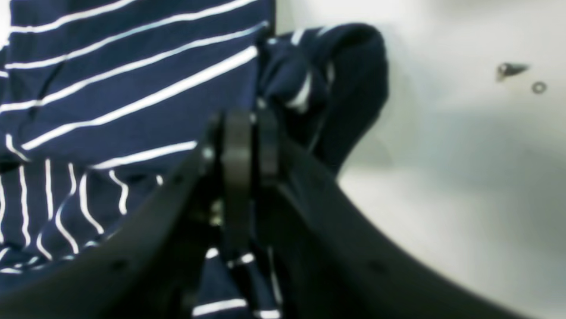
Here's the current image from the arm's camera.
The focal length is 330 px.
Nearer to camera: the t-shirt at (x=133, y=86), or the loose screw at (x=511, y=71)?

the loose screw

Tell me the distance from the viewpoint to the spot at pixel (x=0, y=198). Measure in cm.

23.5cm

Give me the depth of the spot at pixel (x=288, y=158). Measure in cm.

9.1cm

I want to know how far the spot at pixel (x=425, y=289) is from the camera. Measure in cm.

5.7cm

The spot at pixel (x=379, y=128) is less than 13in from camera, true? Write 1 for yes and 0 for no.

1

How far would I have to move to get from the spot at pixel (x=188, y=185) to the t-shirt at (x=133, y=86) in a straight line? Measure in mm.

124mm

